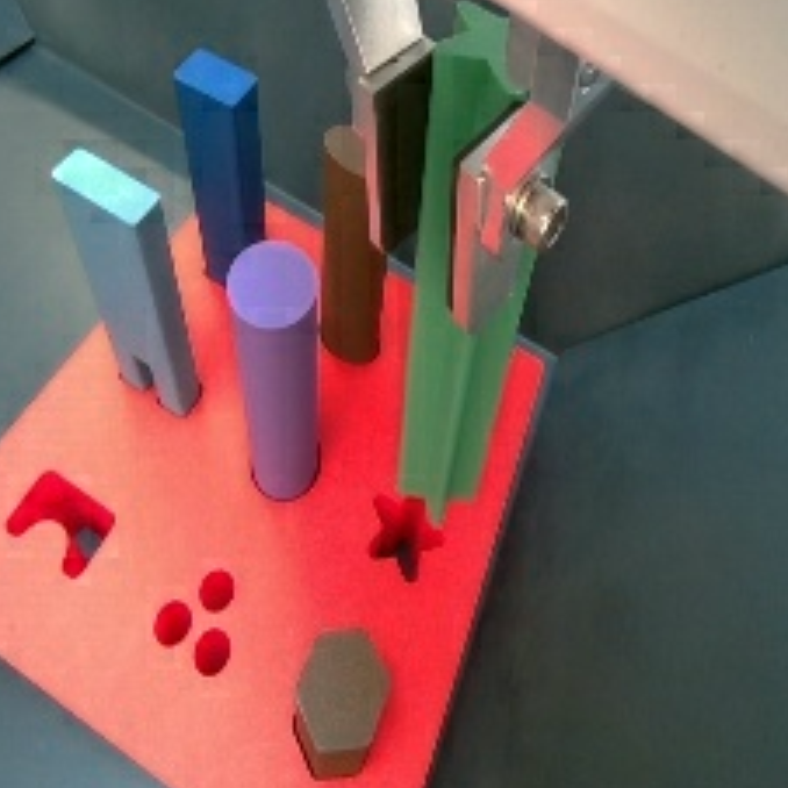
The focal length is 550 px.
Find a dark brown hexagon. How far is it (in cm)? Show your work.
Location: (343, 685)
Edge pixels: (296, 690), (376, 714)
Span in pixels = √((376 - 296)² + (714 - 690)²) = 84 px
Physical span ≈ 2.8 cm
Distance from the camera = focal length · physical span / span in pixels = 550 · 2.8 / 84 = 18.3 cm
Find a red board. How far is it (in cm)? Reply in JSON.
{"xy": [186, 503], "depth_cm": 25.9}
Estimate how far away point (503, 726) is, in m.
0.25
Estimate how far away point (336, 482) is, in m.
0.28
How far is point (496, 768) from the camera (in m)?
0.24
